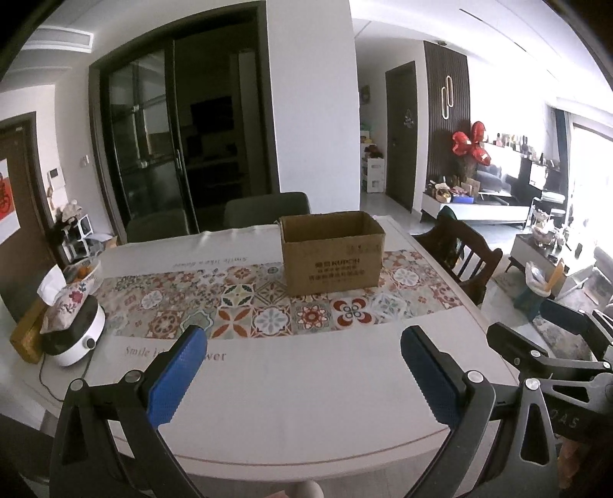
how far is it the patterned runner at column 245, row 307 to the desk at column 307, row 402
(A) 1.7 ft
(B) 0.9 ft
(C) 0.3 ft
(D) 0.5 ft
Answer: B
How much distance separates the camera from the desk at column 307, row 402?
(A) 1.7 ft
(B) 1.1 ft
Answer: B
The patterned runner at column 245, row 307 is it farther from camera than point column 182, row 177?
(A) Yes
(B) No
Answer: B
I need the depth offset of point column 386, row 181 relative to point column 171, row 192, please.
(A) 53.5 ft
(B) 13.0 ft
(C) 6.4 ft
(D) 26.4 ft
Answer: C
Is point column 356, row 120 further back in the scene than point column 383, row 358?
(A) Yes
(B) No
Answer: A
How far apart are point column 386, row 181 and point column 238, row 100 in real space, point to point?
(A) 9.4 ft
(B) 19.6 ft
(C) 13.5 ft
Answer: A
